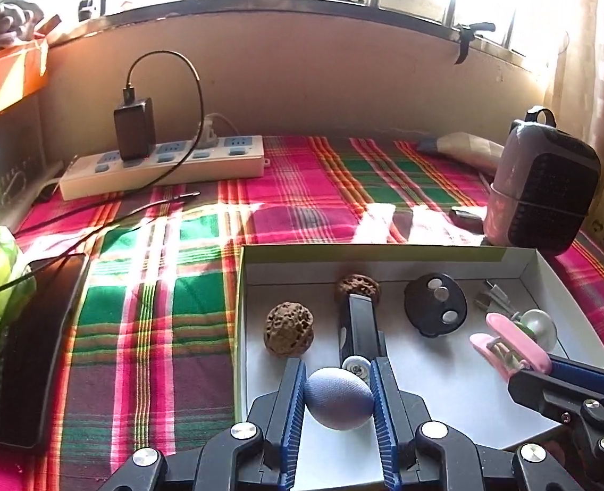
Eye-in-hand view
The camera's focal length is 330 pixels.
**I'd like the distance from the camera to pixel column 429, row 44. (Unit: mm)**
441 millimeters

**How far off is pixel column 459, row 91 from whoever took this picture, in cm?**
49.3 centimeters

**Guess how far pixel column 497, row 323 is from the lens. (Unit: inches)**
5.5 inches

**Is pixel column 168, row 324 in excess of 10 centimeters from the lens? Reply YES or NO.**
YES

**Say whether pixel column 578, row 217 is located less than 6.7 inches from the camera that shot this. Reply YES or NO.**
NO

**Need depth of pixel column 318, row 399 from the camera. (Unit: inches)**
3.9 inches

